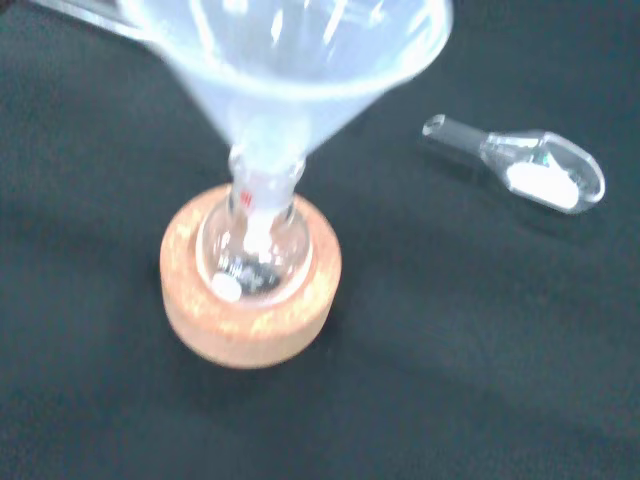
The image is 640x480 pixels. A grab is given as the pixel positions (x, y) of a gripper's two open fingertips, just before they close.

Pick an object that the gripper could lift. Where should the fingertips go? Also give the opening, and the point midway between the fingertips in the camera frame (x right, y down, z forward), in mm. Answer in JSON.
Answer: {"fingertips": [[468, 173], [476, 127]], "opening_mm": 38, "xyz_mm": [88, -54, 359]}

